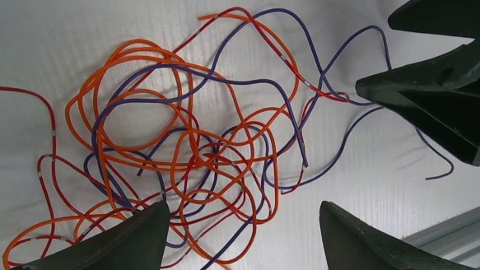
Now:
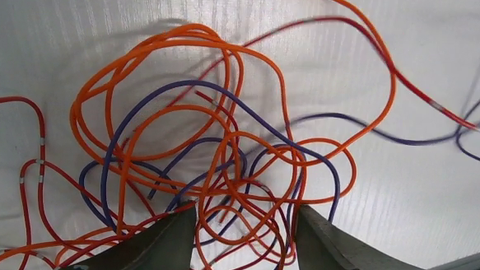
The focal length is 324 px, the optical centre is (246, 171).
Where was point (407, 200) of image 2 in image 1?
[367, 168]
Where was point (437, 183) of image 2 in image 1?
[392, 150]
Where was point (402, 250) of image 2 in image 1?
[378, 216]
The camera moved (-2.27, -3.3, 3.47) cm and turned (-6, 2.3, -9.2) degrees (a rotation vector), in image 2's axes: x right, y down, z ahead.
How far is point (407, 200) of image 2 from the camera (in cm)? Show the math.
In image 1: (367, 168)
Lens distortion: small
Without the rotation = (367, 168) rotated by (6, -2.3, 9.2) degrees = (354, 153)
Shift in x = 354 - 407 = -53 px
Pixels from centre = 354 - 246 = 108 px
Depth = (focal length × move right - pixels from centre × move ahead) / shift = (324 × (-2.27) - 108 × 3.47) / (-53) = (-735.48 - 374.76) / (-53) = -1110.24 / (-53) = 20.9 cm
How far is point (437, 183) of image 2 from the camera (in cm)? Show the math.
In image 1: (392, 150)
Lens distortion: small
Without the rotation = (392, 150) rotated by (6, -2.3, 9.2) degrees = (382, 139)
Shift in x = 382 - 437 = -55 px
Pixels from centre = 382 - 246 = 136 px
Depth = (focal length × move right - pixels from centre × move ahead) / shift = (324 × (-2.27) - 136 × 3.47) / (-55) = (-735.48 - 471.92) / (-55) = -1207.4 / (-55) = 22.0 cm
